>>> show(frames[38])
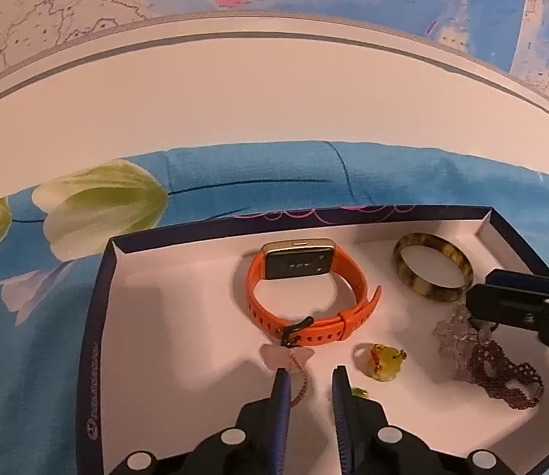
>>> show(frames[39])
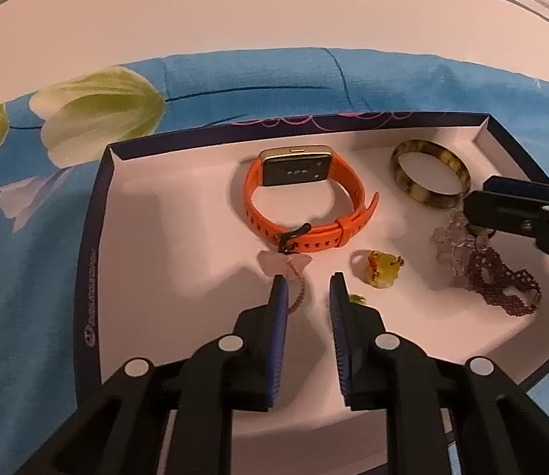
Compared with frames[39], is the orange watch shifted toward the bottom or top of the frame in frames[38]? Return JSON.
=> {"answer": "bottom"}
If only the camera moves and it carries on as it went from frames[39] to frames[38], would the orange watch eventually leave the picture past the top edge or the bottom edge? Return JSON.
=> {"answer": "the bottom edge"}
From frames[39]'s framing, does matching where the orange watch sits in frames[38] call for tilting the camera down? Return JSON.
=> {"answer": "no"}
